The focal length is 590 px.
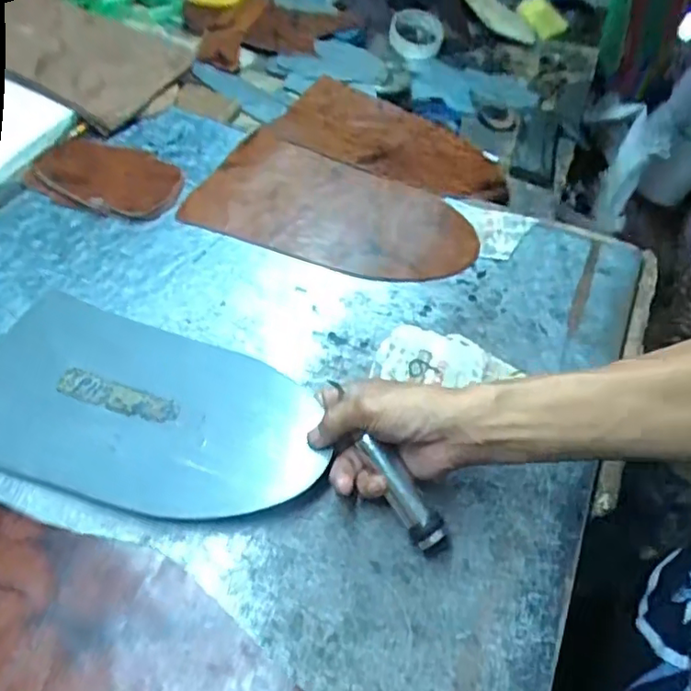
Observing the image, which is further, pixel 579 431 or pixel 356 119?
pixel 356 119

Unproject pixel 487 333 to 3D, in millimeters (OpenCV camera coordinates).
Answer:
(134, -12, 563)

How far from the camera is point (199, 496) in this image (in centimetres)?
43.5

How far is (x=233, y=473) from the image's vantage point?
1.459 ft

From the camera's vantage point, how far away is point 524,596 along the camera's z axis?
424 mm

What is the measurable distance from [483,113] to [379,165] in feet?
0.730

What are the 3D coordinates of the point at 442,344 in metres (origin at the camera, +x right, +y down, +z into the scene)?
(0.090, -0.001, 0.553)

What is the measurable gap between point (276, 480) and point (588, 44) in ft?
3.317

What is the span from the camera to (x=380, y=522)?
44.5cm

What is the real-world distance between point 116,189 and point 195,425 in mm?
316

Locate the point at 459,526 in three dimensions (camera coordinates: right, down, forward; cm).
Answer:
(8.7, 13.8, 45.3)

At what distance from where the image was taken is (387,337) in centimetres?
55.3

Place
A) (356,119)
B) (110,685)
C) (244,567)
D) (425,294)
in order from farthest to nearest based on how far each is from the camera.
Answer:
1. (356,119)
2. (425,294)
3. (244,567)
4. (110,685)

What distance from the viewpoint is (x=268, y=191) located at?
0.658 metres

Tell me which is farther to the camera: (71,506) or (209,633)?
(71,506)

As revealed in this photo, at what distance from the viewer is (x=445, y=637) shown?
1.335 feet

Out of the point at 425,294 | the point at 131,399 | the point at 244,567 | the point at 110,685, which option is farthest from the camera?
the point at 425,294

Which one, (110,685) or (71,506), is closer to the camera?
(110,685)

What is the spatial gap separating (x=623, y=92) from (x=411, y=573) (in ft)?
4.077

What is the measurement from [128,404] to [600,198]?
3.089 feet

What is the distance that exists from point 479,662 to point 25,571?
31.5cm

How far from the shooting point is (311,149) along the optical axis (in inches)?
28.02

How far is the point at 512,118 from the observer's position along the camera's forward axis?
0.827 m
